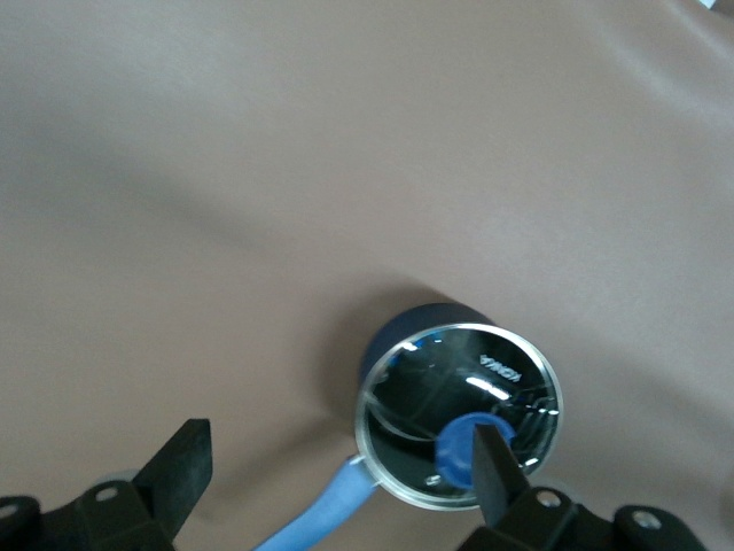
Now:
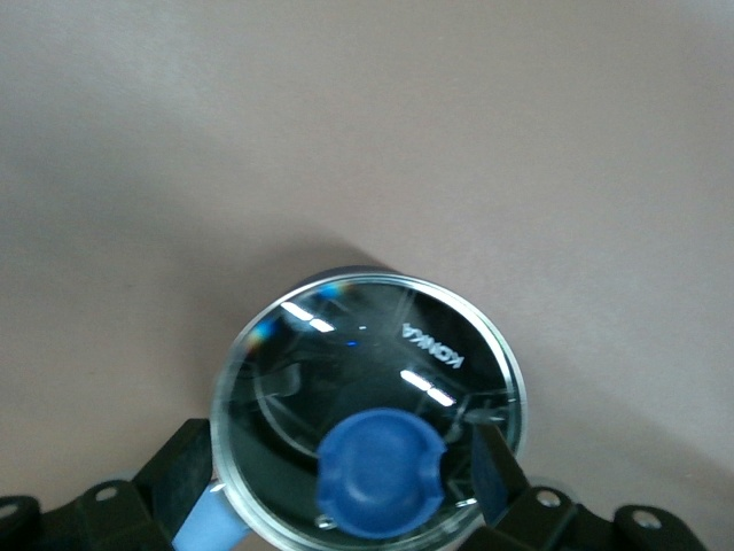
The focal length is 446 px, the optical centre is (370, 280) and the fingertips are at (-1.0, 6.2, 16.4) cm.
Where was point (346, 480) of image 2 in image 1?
[454, 455]
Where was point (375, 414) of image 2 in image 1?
[468, 417]
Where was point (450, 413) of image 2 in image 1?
[507, 404]
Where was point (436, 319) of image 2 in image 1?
[501, 350]
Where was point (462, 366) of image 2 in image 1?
[520, 380]
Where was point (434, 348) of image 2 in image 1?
[501, 370]
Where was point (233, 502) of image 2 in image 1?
[369, 468]
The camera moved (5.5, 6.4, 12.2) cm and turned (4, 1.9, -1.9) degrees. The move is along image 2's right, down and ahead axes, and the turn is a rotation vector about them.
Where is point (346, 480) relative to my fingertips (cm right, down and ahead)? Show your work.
Same point in image 1: (454, 455)
Lens distortion: small
Corrected for the turn = (454, 455) rotated by (-4, -1.9, 1.9) degrees = (435, 493)
Shift in x = 435 - 346 = 89 px
Pixels from centre = 435 - 370 = 65 px
Depth = (focal length * move right - pixels from centre * move ahead) / shift = (446 * 5.5 - 65 * 12.2) / 89 = (2453 - 793) / 89 = 1660 / 89 = 18.7 cm
Right of the camera = (x - centre x) * depth / focal length = (346 - 370) * 18.7 / 446 = -1.0 cm
Down from the camera = (y - centre y) * depth / focal length = (480 - 280) * 18.7 / 446 = 8.4 cm
From the fingertips = (right, down, depth) - fingertips = (-1.0, 8.4, 18.7) - (-1.0, 6.2, 16.4) = (0.0, 2.2, 2.3) cm
Would closing now pinch that exact spot? no
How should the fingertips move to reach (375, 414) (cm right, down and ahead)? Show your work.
Same point in image 1: (468, 417)
Lens distortion: small
Corrected for the turn = (468, 417) rotated by (-4, -1.9, 1.9) degrees = (450, 454)
Shift in x = 450 - 375 = 75 px
Pixels from centre = 450 - 370 = 80 px
Depth = (focal length * move right - pixels from centre * move ahead) / shift = (446 * 5.5 - 80 * 12.2) / 75 = (2453 - 976) / 75 = 1477 / 75 = 19.7 cm
Right of the camera = (x - centre x) * depth / focal length = (375 - 370) * 19.7 / 446 = 0.2 cm
Down from the camera = (y - centre y) * depth / focal length = (414 - 280) * 19.7 / 446 = 5.9 cm
From the fingertips = (right, down, depth) - fingertips = (0.2, 5.9, 19.7) - (-1.0, 6.2, 16.4) = (1.2, -0.3, 3.3) cm
Would closing now pinch that exact spot? no
